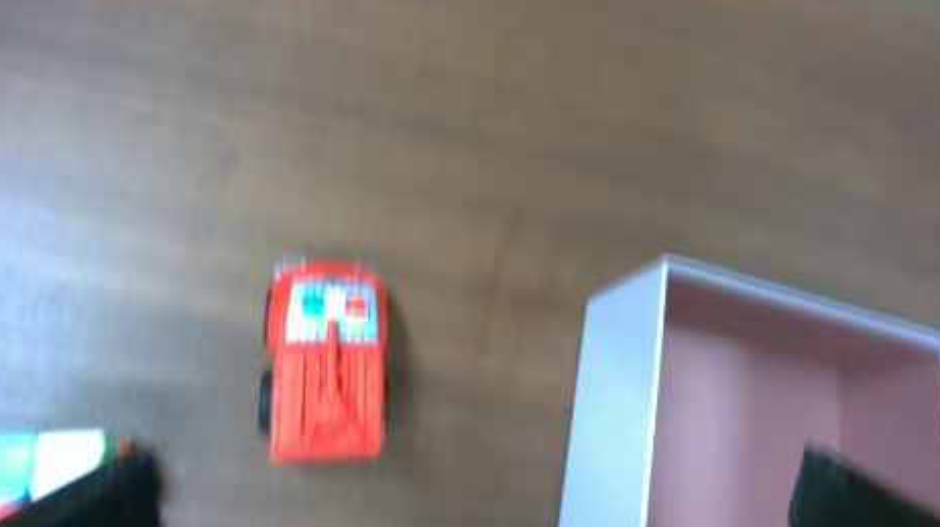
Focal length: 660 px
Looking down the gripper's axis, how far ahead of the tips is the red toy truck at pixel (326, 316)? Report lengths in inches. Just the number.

7.1

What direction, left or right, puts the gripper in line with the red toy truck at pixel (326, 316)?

left

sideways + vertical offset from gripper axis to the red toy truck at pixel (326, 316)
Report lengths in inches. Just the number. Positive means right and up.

-2.7, -3.3

